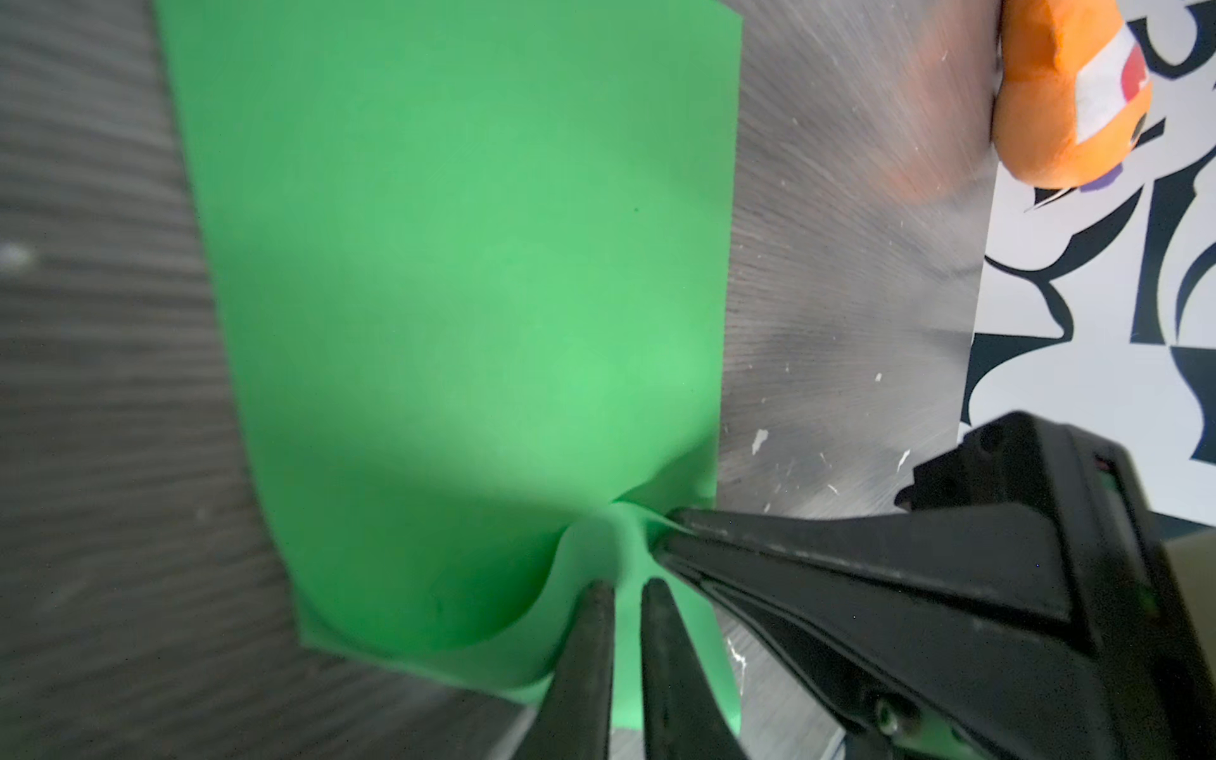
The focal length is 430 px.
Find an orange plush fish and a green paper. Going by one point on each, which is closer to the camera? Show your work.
Orange plush fish: at (1074, 99), depth ≈ 35.2 cm
Green paper: at (462, 170), depth ≈ 6.2 cm
Depths: 6.2 < 35.2
Closer to the camera: green paper
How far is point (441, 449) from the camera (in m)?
0.067
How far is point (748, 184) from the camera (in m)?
0.119
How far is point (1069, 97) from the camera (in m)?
0.353
